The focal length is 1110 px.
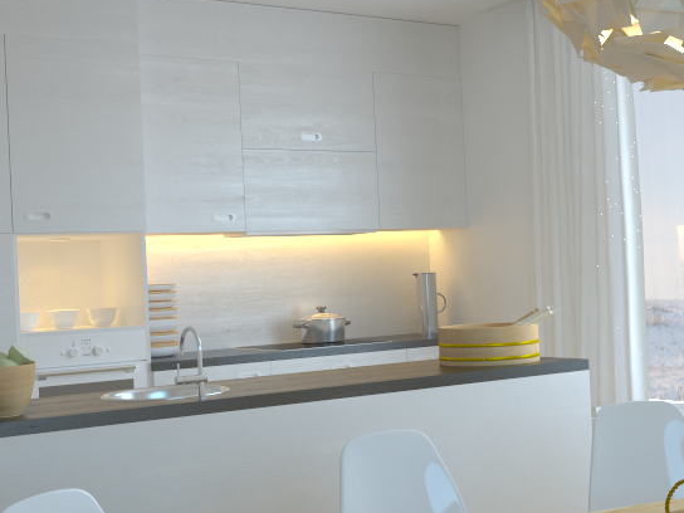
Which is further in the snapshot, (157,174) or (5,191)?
(157,174)

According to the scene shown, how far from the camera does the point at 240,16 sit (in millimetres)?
5623

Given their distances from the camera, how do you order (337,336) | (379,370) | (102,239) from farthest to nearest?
(337,336)
(102,239)
(379,370)

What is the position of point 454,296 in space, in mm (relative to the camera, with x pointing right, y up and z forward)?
(654, -230, 6440)

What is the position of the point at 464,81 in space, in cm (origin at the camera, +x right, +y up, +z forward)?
(70, 100, 630)

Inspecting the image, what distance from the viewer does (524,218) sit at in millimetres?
5890

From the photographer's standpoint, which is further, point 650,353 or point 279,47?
point 279,47

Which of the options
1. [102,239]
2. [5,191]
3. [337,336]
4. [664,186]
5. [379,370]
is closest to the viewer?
[379,370]

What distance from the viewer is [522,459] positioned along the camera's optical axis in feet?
12.7

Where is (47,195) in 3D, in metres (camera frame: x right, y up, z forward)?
(-1.28, 0.26, 4.87)

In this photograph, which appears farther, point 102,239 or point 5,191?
point 102,239

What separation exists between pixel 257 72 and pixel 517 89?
4.56 ft

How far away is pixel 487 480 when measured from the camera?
3.79 metres

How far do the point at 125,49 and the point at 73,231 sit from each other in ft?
2.85

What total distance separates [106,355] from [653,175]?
267cm

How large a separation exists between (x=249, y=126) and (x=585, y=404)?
2.40 m

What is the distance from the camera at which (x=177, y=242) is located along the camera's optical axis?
5813 mm

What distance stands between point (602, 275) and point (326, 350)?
141 cm

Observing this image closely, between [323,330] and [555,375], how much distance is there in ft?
7.01

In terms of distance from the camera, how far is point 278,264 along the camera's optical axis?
20.0 ft

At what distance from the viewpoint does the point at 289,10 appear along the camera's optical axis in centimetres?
577

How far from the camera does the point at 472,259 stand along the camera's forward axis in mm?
6289

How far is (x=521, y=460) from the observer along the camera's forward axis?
3.87 metres
